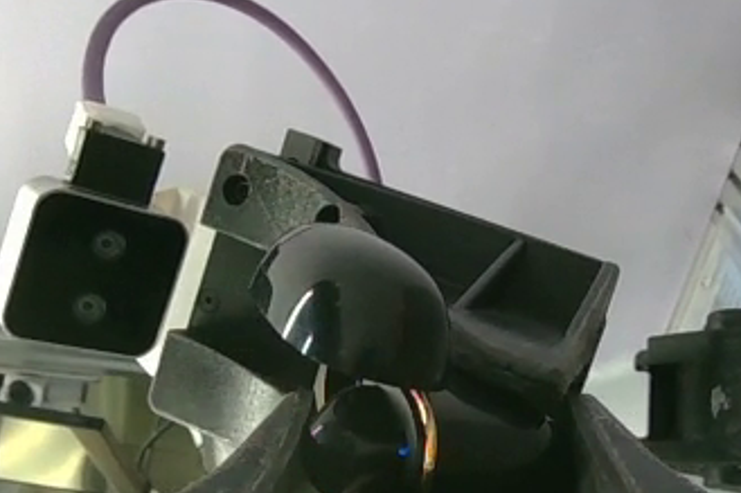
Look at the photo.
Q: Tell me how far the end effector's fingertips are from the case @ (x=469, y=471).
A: 2.8 centimetres.
